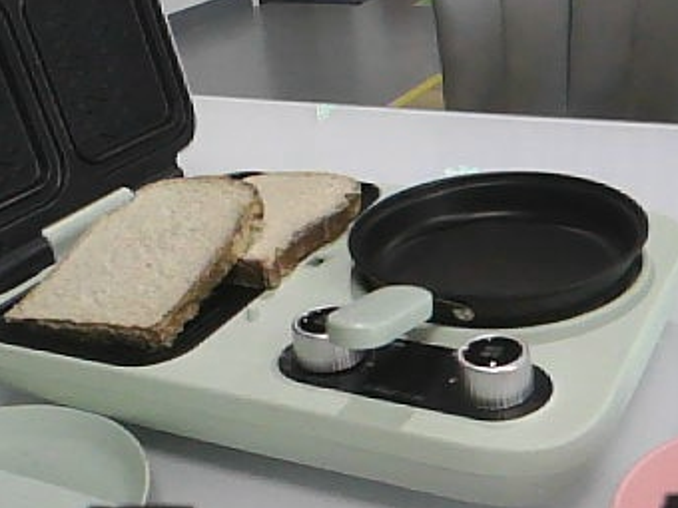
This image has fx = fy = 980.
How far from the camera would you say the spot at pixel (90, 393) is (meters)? 0.504 m
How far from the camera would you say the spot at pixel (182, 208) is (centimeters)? 57.8 cm
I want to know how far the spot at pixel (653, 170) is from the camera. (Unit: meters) 0.795 m
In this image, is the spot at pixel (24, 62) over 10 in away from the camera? yes
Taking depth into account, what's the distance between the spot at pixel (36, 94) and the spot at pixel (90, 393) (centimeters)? 20.6 cm
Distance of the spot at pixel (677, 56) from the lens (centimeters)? 165.2 cm
